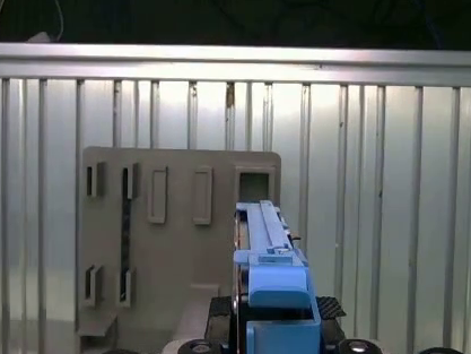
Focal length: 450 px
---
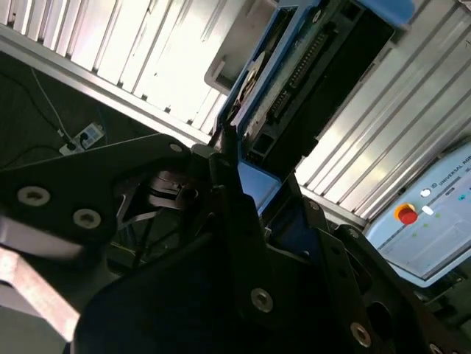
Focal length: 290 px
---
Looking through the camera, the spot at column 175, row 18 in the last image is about sixteen inches away.
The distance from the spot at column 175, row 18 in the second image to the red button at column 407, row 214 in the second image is nineteen inches.
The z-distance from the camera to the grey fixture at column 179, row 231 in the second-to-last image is nineteen inches.
